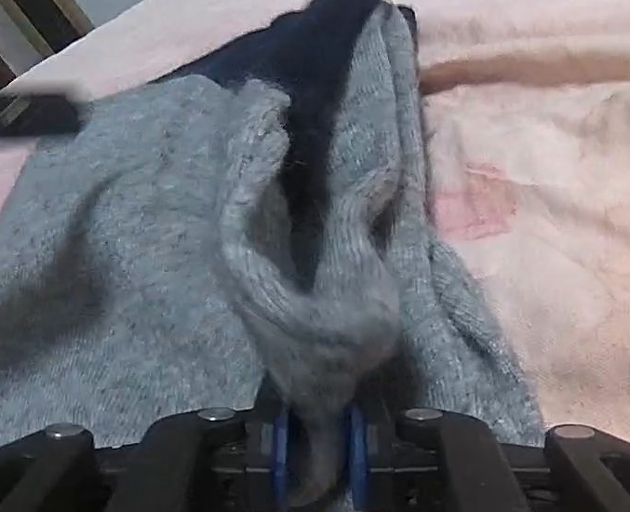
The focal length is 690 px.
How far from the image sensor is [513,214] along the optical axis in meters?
0.195

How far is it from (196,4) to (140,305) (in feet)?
1.423

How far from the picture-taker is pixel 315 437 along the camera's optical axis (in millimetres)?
117

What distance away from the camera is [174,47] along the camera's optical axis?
49.1cm

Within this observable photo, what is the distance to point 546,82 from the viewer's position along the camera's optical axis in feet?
0.744

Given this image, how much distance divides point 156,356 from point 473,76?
15.6 cm

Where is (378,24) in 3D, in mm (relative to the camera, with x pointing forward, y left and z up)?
(255, -24, 88)

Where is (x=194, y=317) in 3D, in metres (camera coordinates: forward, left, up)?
(0.183, 0.032, -0.016)

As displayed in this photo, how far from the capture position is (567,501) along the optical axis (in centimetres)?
7.8

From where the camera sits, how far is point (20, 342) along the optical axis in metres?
0.219

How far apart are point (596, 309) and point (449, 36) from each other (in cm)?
15.8

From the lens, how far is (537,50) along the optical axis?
0.231 metres

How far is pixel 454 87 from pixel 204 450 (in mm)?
201

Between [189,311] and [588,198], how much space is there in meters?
0.113

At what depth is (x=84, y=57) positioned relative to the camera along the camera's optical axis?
2.223 ft

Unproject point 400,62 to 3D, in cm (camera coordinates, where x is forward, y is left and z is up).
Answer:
(24.0, -3.0, 6.8)

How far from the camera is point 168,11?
0.606m
